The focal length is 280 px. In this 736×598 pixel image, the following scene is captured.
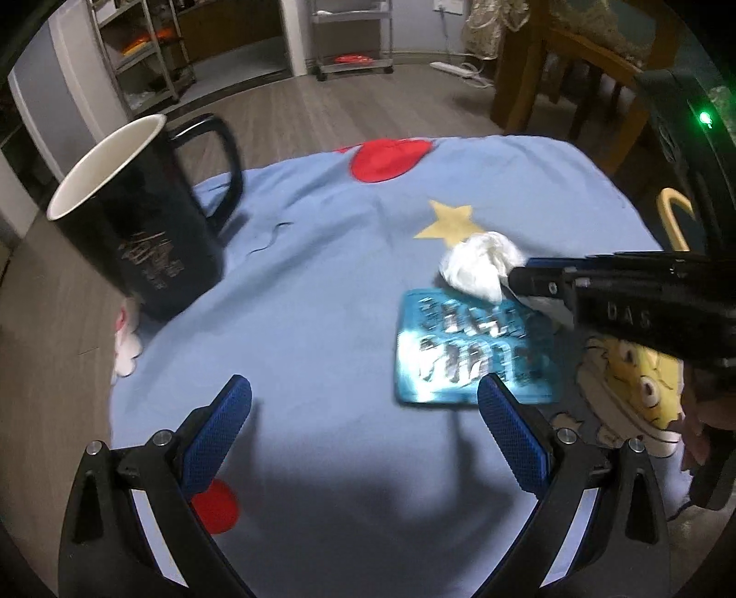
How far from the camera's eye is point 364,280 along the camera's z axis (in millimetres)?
172

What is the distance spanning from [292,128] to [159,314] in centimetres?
78.6

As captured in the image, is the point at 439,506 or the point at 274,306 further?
the point at 274,306

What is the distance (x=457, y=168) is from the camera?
221 millimetres

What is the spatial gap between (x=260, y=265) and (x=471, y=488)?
0.179 metres

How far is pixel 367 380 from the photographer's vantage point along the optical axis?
0.144 meters

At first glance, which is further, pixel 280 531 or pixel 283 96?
pixel 283 96

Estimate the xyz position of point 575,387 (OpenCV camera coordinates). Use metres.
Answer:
(0.130, 0.053, 0.133)

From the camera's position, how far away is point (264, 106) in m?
0.852

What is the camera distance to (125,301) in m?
0.167

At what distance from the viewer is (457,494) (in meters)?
0.112

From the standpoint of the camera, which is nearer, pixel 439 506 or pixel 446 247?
pixel 439 506

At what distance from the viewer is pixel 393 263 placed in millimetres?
177

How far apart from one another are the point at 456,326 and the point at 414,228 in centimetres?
7.7

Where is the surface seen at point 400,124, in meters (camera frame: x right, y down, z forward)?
(0.105, -0.513, 0.703)

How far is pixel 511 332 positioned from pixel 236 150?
0.198m

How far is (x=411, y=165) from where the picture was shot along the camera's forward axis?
0.221m

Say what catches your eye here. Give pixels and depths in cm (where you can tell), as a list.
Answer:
- crumpled white tissue [478,267]: 16.3 cm
- tall black mug [137,229]: 9.8 cm
- wooden chair [590,52]
- bin [674,216]
- blue blister pack [474,355]: 14.0 cm
